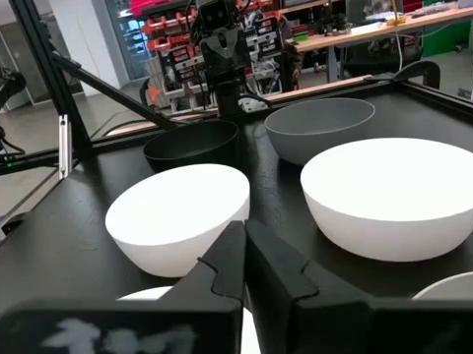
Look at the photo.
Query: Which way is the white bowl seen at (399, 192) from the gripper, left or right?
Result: Right.
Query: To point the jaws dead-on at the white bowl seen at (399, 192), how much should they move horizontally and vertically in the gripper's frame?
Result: Right by 19.3cm / down by 7.7cm.
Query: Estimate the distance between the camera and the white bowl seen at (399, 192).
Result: 34.1cm.
